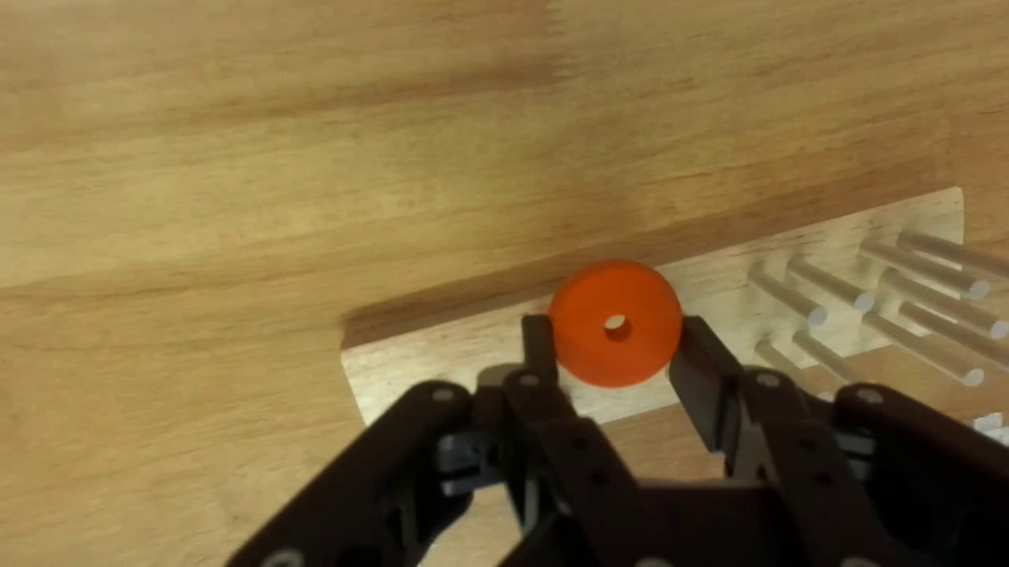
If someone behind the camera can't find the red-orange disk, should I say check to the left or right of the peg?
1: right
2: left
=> 2
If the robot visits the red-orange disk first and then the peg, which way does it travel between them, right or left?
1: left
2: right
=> 2
